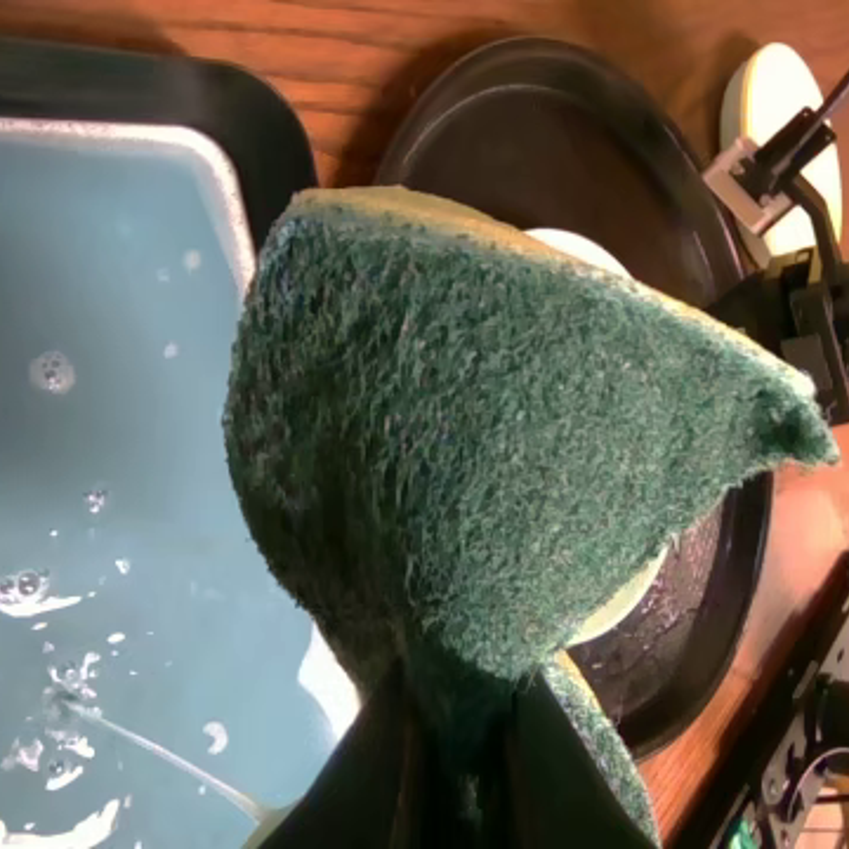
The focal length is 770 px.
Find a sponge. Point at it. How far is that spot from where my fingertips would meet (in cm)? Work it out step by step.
Where the fingertips would meet: pixel (454, 696), depth ≈ 9.5 cm
Sponge: pixel (479, 449), depth ≈ 8.2 cm
Ahead = object depth - fingertip depth = 8.2 - 9.5 = -1.3 cm
Right of the fingertips ≈ 0.3 cm
Down from the fingertips ≈ -3.1 cm
Distance = sqrt(ahead^2 + right^2 + down^2) = sqrt((-1.3)^2 + 0.3^2 + (-3.1)^2) = 3.4 cm
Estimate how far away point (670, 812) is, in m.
0.434
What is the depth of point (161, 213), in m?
0.240
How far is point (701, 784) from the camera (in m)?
0.463
